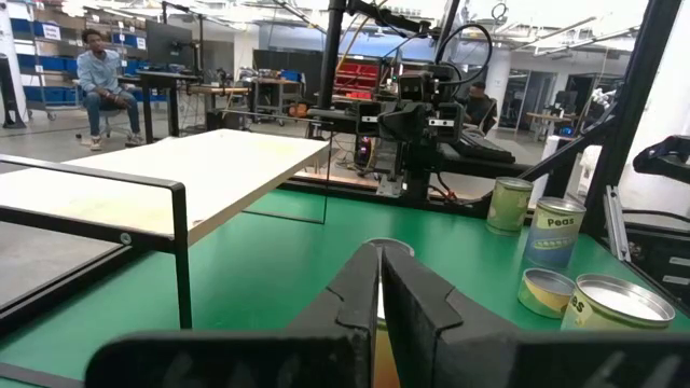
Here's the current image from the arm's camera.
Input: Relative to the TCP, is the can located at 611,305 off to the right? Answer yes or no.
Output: Yes
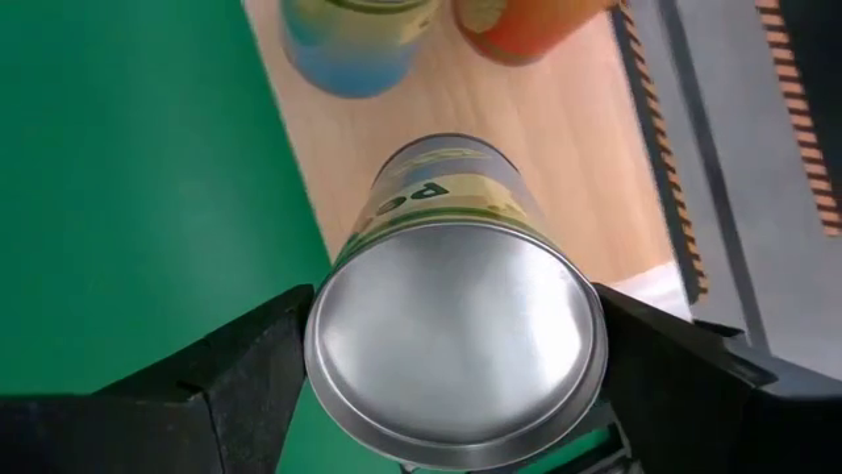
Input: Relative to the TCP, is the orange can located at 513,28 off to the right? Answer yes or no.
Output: Yes
